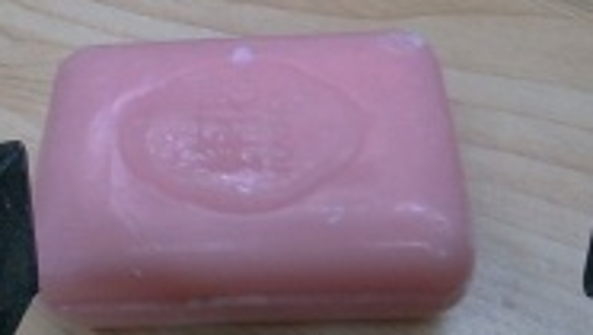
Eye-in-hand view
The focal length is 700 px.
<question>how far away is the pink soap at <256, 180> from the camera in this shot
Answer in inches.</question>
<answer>4.7 in</answer>
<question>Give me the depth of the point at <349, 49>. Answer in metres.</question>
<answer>0.133 m</answer>
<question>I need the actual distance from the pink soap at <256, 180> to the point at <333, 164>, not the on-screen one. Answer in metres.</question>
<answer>0.014 m</answer>
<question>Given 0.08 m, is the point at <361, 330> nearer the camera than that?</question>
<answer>no</answer>
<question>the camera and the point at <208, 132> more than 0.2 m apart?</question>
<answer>no</answer>
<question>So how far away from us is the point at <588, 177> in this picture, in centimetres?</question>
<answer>15.2 cm</answer>
